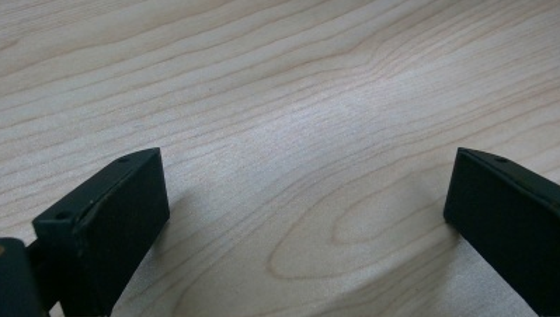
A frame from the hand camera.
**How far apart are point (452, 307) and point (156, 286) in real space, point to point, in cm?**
9.4 centimeters.

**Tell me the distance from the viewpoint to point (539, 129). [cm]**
12.1 centimeters.

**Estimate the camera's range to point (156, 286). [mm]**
98 millimeters.

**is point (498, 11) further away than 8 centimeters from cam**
Yes.

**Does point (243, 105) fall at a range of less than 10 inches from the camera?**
Yes.

